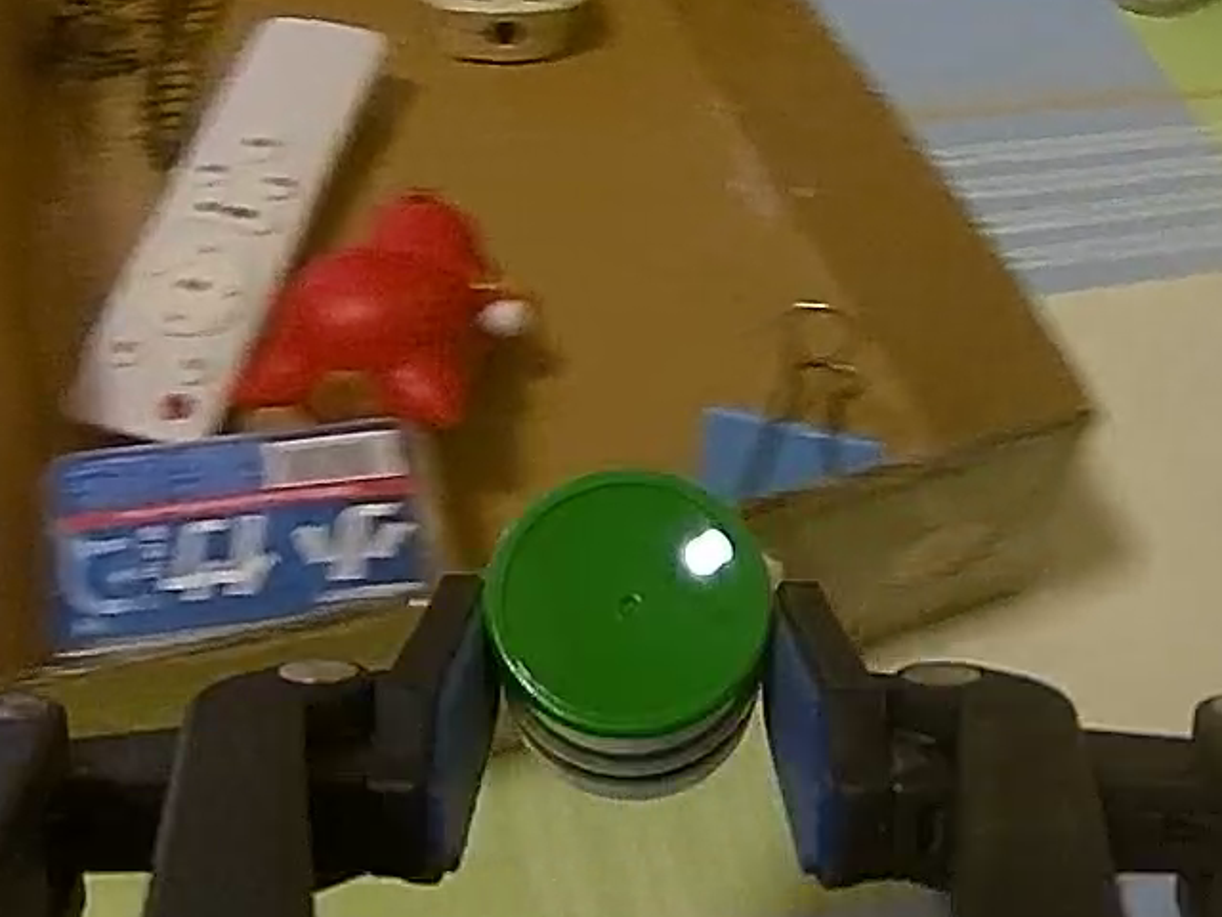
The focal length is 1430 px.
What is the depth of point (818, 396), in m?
0.348
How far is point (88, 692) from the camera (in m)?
0.223
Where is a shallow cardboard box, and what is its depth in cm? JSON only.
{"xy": [869, 180], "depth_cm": 34.4}
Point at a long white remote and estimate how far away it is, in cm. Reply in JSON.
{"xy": [233, 228], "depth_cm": 36.0}
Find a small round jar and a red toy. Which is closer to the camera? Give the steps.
Small round jar: at (625, 652), depth ≈ 13.6 cm
Red toy: at (392, 323), depth ≈ 30.8 cm
Depths: 13.6 < 30.8
Closer to the camera: small round jar
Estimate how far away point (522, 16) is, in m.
0.422
